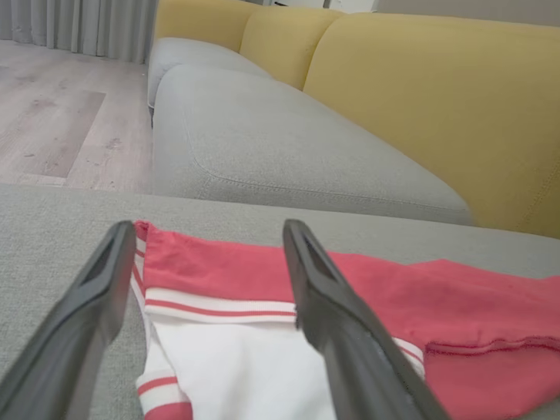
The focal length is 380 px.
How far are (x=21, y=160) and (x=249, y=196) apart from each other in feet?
3.164

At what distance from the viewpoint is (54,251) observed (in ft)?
0.795

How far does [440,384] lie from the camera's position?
0.230 meters

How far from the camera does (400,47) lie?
1.112 m

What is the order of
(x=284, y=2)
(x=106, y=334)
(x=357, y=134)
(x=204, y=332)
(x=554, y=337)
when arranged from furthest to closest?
(x=284, y=2)
(x=357, y=134)
(x=554, y=337)
(x=204, y=332)
(x=106, y=334)

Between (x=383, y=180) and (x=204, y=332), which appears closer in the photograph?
(x=204, y=332)

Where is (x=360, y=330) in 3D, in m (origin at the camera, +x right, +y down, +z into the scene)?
(0.015, 0.022, 0.074)

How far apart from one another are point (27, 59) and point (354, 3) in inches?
87.05

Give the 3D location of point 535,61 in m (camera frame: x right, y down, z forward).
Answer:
(0.465, -0.274, 0.766)

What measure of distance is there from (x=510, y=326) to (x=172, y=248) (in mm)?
224

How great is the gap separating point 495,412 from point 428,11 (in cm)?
159.8

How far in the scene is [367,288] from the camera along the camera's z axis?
260mm

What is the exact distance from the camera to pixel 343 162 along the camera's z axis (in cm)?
70.9

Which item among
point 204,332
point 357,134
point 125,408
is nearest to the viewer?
point 125,408

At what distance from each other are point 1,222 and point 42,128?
1396mm

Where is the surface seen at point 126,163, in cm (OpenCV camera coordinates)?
(-55.6, -17.0, 129.8)

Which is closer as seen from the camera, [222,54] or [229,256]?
[229,256]

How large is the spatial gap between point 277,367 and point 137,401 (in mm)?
70

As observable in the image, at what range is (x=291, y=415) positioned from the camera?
172 millimetres

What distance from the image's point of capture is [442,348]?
0.806 ft

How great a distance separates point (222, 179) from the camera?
0.576 meters

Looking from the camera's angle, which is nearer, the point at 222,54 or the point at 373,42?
the point at 373,42

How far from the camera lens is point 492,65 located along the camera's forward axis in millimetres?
841
